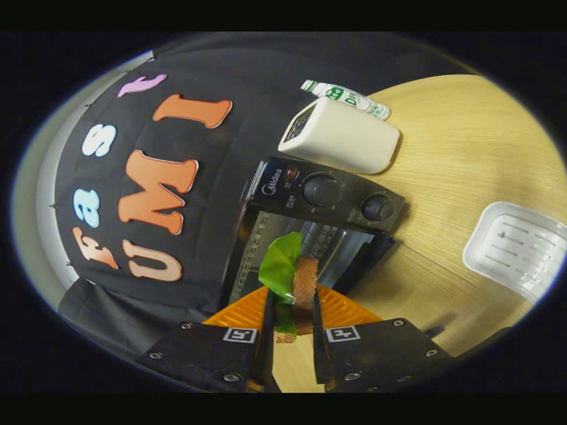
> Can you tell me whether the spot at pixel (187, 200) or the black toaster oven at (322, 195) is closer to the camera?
The black toaster oven at (322, 195).
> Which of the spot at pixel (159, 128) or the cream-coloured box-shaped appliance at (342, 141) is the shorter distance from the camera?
The cream-coloured box-shaped appliance at (342, 141).
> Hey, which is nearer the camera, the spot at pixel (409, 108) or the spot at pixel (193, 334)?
The spot at pixel (193, 334).
